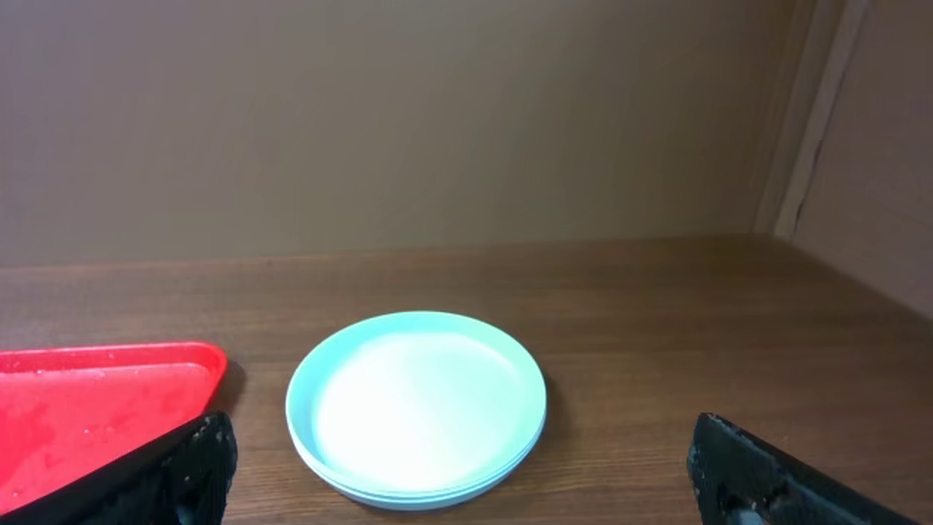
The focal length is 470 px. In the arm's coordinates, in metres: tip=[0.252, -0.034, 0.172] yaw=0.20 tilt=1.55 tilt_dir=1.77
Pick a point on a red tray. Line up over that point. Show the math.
Red tray: at (92, 398)
Where the gripper would land: below the image
Gap right in the image ≈ -0.287 m
Gap up in the image ≈ 0.209 m
Image right, in the arm's axes = (cos(yaw), sin(yaw)) = (cos(0.20), sin(0.20)) = (0.980, 0.199)
Image up, in the arm's axes = (-sin(yaw), cos(yaw)) = (-0.199, 0.980)
Move = gap right * image right + gap up * image up = -0.287 * (0.980, 0.199) + 0.209 * (-0.199, 0.980) = (-0.323, 0.148) m
New position = tip + move = (0.252, -0.034) + (-0.323, 0.148) = (-0.071, 0.114) m
Distance to move = sqrt((-0.323)^2 + 0.148^2) = 0.355 m
Lined up before moving (within 0.02 m)? 0.355 >= 0.02, so no
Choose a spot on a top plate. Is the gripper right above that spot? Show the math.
Top plate: at (416, 400)
Where the gripper would land: below the image
Gap right in the image ≈ -0.035 m
Gap up in the image ≈ 0.203 m
Image right, in the arm's axes = (cos(yaw), sin(yaw)) = (cos(0.20), sin(0.20)) = (0.980, 0.199)
Image up, in the arm's axes = (-sin(yaw), cos(yaw)) = (-0.199, 0.980)
Move = gap right * image right + gap up * image up = -0.035 * (0.980, 0.199) + 0.203 * (-0.199, 0.980) = (-0.075, 0.192) m
New position = tip + move = (0.252, -0.034) + (-0.075, 0.192) = (0.177, 0.158) m
Distance to move = sqrt((-0.075)^2 + 0.192^2) = 0.206 m
Lined up (within 0.02 m)? 0.206 >= 0.02, so no
